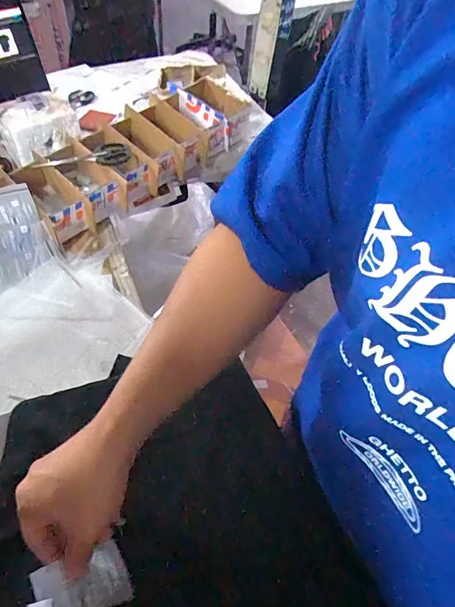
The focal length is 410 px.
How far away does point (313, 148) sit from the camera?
28.1cm

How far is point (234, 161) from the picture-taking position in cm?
103.9

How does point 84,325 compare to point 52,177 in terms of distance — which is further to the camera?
point 52,177

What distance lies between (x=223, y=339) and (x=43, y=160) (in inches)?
26.09

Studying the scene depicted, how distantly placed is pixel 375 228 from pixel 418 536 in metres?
0.214

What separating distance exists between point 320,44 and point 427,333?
1542 millimetres

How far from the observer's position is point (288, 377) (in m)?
1.428

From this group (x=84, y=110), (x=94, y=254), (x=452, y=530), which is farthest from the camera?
(x=84, y=110)

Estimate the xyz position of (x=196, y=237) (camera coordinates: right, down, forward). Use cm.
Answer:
(-11.7, -23.5, 144.4)

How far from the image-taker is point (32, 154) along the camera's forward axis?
0.806m

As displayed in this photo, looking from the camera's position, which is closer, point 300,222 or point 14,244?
point 300,222

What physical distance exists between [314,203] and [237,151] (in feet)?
2.627

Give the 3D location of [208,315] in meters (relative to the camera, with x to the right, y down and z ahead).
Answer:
(-0.017, 0.010, 0.338)

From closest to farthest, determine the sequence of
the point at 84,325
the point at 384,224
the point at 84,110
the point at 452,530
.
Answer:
the point at 384,224
the point at 452,530
the point at 84,325
the point at 84,110

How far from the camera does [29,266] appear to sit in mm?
713

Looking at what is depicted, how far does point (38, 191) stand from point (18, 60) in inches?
11.93

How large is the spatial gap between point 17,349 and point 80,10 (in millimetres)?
1830

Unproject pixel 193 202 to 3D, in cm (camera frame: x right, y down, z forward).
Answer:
(-12.7, -35.6, 143.6)

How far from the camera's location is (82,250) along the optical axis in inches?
31.36

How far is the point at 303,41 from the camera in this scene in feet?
4.630

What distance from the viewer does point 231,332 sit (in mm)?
346

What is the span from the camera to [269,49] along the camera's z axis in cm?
114.7

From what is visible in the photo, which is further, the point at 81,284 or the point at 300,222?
the point at 81,284
